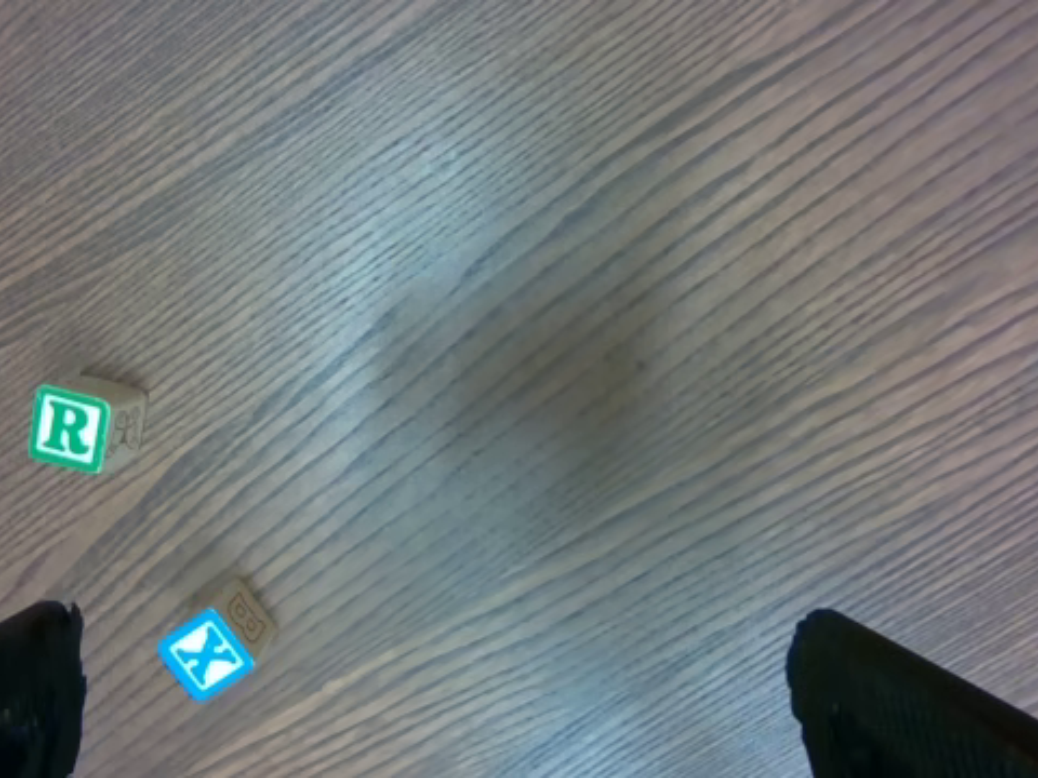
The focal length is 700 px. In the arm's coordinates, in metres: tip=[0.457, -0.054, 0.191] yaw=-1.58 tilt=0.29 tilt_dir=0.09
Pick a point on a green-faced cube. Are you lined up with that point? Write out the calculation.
Green-faced cube: pixel (87, 409)
Spot straight below the gripper: (471, 405)
Offset right in the image ≈ -0.146 m
Offset up in the image ≈ 0.001 m
Image right, in the arm's axes = (cos(yaw), sin(yaw)) = (cos(-1.58), sin(-1.58)) = (-0.009, -1.000)
Image up, in the arm's axes = (-sin(yaw), cos(yaw)) = (1.000, -0.009)
Move = offset right · image right + offset up · image up = -0.146 · (-0.009, -1.000) + 0.001 · (1.000, -0.009) = (0.002, 0.146) m
New position = tip + move = (0.457, -0.054) + (0.002, 0.146) = (0.459, 0.092) m
Distance to move = √(0.002² + 0.146²) = 0.146 m
Lined up (within 0.02 m)? 0.146 ≥ 0.02, so no
